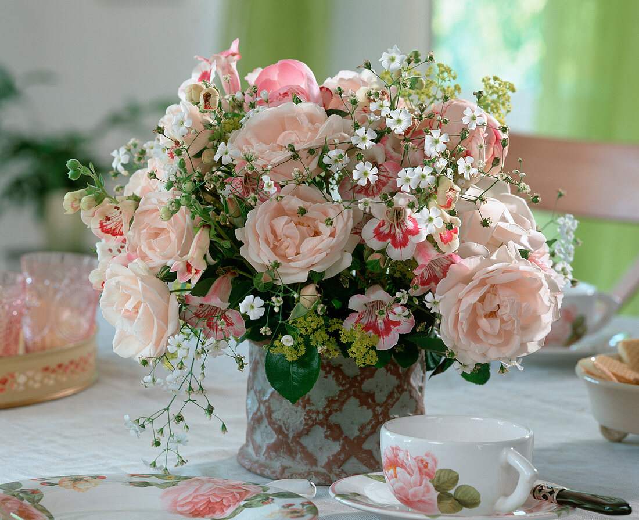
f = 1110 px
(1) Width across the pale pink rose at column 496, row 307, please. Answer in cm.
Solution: ~8.1 centimeters.
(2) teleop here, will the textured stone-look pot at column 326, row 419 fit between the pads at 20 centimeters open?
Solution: Yes.
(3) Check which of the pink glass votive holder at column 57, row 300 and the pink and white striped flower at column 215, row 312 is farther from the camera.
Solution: The pink glass votive holder.
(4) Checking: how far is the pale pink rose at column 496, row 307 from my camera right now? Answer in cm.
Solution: ~71.9 centimeters.
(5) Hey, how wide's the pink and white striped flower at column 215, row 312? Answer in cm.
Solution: ~3.5 centimeters.
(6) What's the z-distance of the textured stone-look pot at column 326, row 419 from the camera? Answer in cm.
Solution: ~78.1 centimeters.
